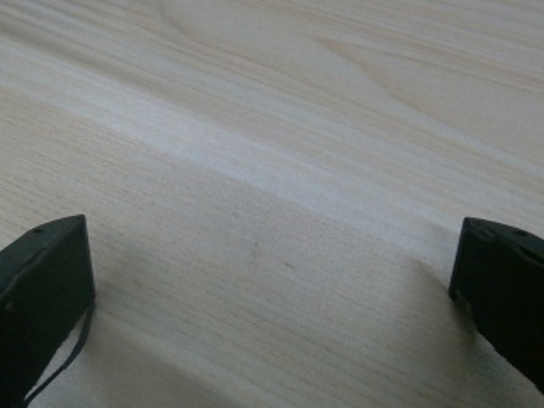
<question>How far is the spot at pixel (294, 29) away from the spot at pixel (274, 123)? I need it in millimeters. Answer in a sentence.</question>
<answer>The spot at pixel (274, 123) lies at a distance from the spot at pixel (294, 29) of about 47 mm.</answer>
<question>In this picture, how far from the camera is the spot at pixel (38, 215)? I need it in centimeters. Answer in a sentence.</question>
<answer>The estimated depth of the spot at pixel (38, 215) from the camera is 10.5 cm.</answer>
